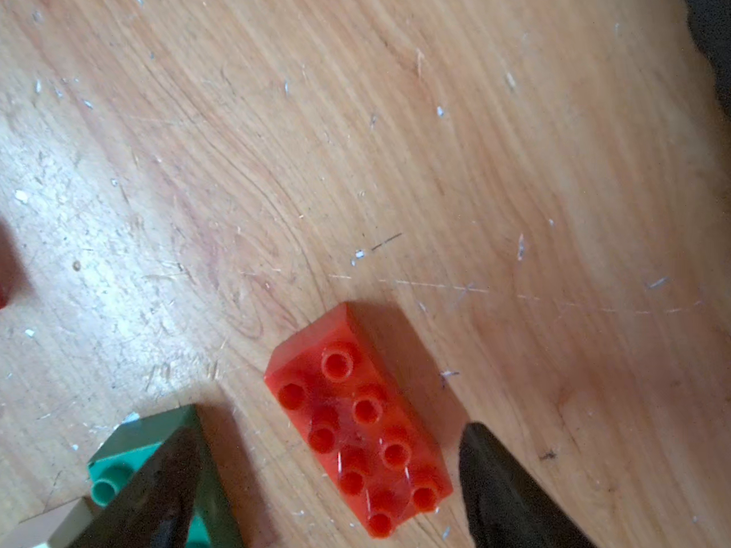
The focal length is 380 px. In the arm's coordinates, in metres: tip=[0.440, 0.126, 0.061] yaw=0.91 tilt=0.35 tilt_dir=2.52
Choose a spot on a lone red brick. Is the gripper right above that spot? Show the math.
Lone red brick: at (359, 421)
Where the gripper would land: (334, 393)
Offset right in the image ≈ 0.008 m
Offset up in the image ≈ -0.007 m
Image right, in the arm's axes = (cos(yaw), sin(yaw)) = (cos(0.91), sin(0.91)) = (0.614, 0.790)
Image up, in the arm's axes = (-sin(yaw), cos(yaw)) = (-0.790, 0.614)
Move = offset right × image right + offset up × image up = 0.008 × (0.614, 0.790) + (-0.007) × (-0.790, 0.614) = (0.010, 0.002) m
Target = tip + move = (0.440, 0.126) + (0.010, 0.002) = (0.450, 0.128) m
Length of the move = √(0.010² + 0.002²) = 0.010 m
Lined up (within 0.02 m)? 0.010 < 0.02, so yes
